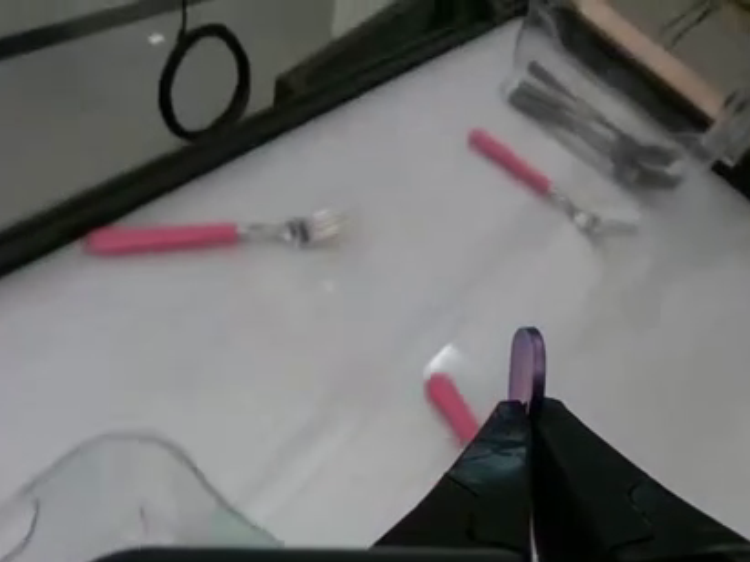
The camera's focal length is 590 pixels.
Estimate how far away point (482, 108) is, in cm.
62.7
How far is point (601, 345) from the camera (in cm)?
52.2
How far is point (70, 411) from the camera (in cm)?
35.0
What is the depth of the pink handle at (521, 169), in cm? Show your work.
True size: about 9.7 cm
Opposite edges: (472, 134), (550, 190)
Size in the image = sqrt((550 - 472)^2 + (190 - 134)^2) = 96 px
Distance = focal length * true size / size in the image = 590 * 9.7 / 96 = 59.6 cm
